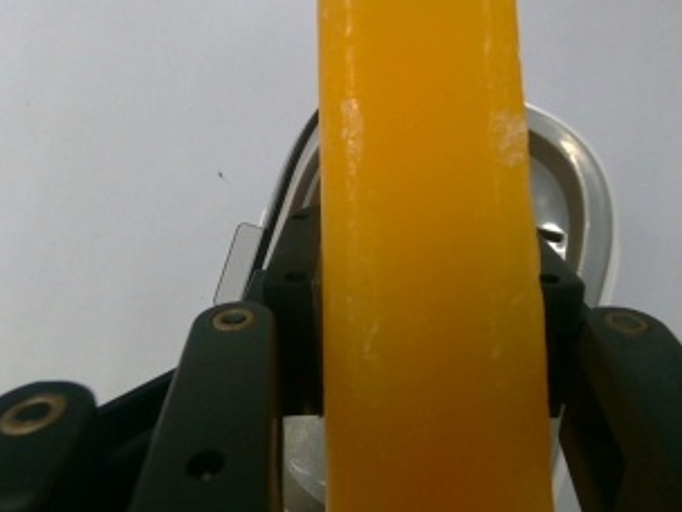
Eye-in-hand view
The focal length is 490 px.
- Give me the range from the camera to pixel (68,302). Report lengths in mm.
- approximately 187 millimeters
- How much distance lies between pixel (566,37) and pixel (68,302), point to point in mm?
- approximately 210 millimeters
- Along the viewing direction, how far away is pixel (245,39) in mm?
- approximately 193 millimeters
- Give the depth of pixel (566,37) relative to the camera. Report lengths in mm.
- approximately 175 millimeters
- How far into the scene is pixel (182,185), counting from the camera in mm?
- approximately 188 millimeters
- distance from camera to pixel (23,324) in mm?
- approximately 188 millimeters
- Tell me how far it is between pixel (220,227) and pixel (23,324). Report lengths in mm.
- approximately 83 millimeters
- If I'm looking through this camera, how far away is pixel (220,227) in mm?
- approximately 184 millimeters
